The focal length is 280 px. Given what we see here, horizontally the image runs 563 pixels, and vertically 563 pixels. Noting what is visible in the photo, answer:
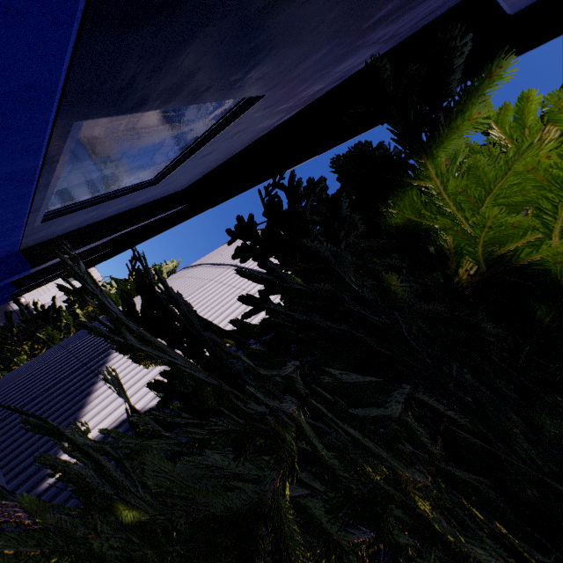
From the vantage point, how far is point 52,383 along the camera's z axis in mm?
5656

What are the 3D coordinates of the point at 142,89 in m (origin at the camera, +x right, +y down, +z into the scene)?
(-1.16, -1.60, 2.35)

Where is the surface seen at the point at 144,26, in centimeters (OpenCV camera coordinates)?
(-82, -153, 169)

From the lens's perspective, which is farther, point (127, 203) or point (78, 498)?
point (127, 203)

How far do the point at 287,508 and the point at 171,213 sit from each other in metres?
11.4

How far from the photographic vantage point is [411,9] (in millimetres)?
3398

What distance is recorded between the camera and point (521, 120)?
1.75 metres

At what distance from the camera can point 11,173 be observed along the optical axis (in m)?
2.75

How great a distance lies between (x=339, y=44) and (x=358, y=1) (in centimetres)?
89

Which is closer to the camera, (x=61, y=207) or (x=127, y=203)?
(x=61, y=207)

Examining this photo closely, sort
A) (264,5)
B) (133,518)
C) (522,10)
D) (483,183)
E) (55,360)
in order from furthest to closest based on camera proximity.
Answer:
(55,360) → (522,10) → (264,5) → (133,518) → (483,183)

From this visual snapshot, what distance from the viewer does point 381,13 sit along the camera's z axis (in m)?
3.11

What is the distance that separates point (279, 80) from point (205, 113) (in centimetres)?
114

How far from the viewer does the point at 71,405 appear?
5066mm

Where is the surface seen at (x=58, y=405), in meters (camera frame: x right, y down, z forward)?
(-4.05, 2.26, 5.12)

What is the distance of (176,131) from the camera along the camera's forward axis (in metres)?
4.19

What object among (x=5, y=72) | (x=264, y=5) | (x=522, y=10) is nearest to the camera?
(x=5, y=72)

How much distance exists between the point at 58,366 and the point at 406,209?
7712 millimetres

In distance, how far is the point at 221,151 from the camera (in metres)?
6.54

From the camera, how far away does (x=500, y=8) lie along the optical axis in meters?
3.79

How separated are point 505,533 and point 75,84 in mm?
4336

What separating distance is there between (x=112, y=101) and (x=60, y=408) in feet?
17.5
